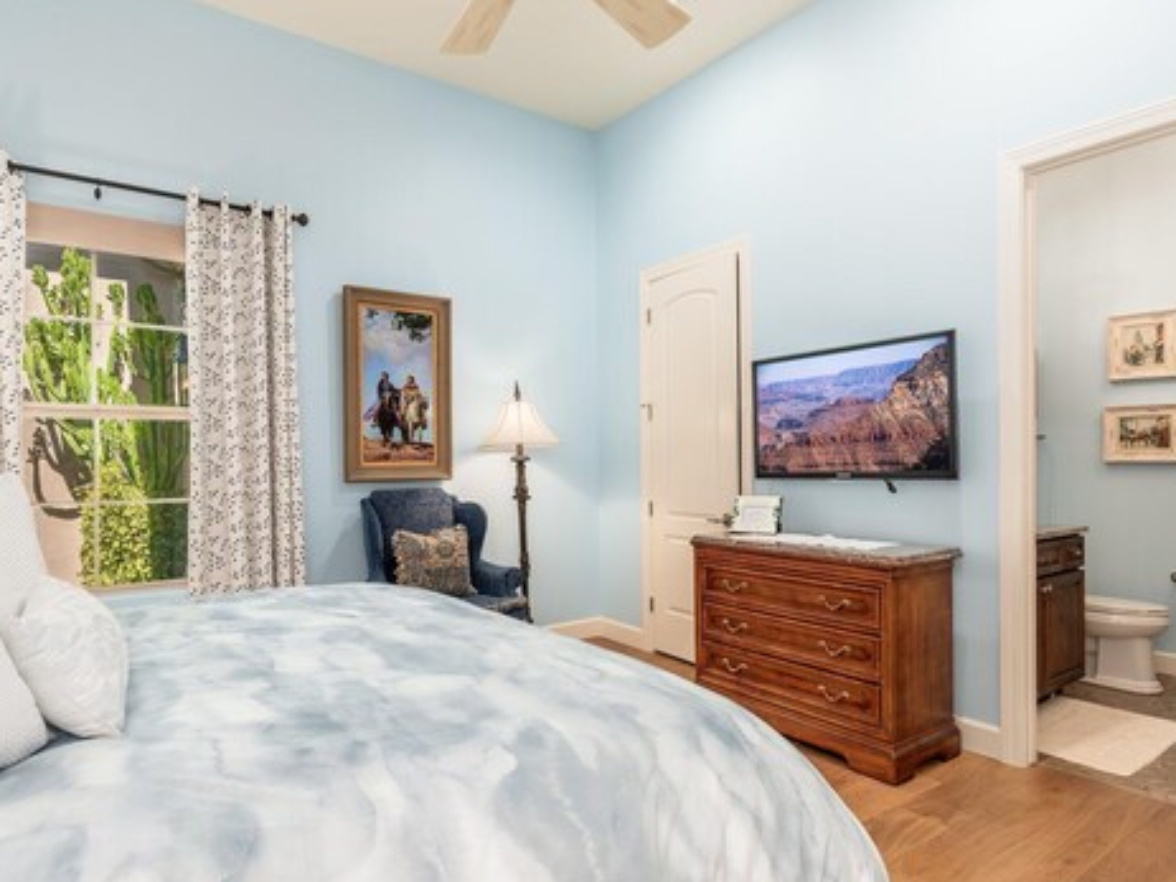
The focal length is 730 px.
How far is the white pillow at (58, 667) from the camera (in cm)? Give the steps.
Endpoints: (37, 580), (119, 733)
Physical span ≈ 27.7 cm
Apparent span = √((119 − 37)² + (733 − 580)²) = 174 px
Distance from the camera = focal length × physical span / apparent span = 730 × 27.7 / 174 = 116.2 cm
